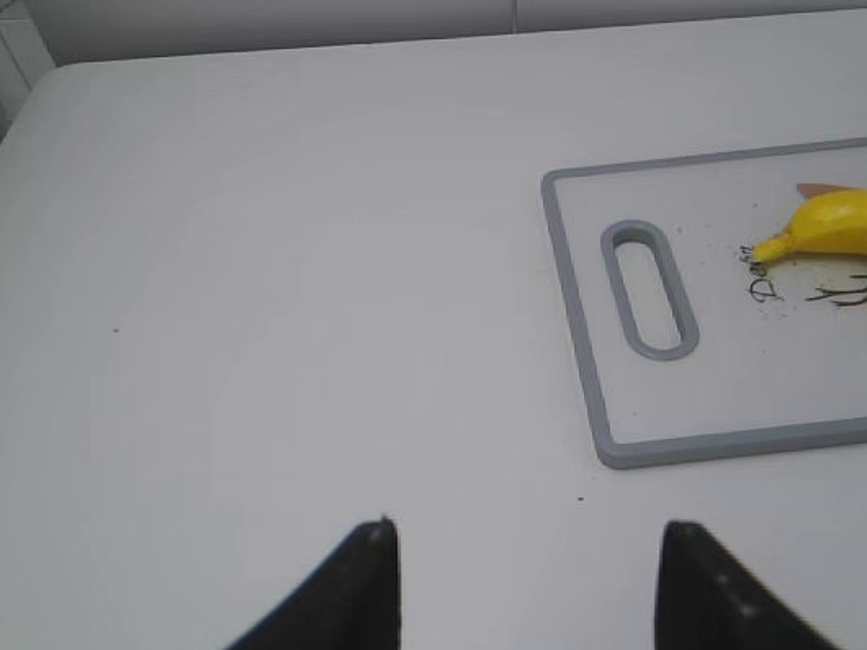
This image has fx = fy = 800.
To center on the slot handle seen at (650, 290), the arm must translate right.
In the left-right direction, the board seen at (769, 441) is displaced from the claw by 12.1 cm right.
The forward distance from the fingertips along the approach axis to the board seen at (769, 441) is 25.3 cm.
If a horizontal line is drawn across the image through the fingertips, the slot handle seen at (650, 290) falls above it.
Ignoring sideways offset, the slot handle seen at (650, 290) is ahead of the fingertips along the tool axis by 34.5 cm.
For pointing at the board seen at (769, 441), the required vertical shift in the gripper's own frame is down.
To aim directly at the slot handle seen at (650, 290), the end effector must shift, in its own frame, down.
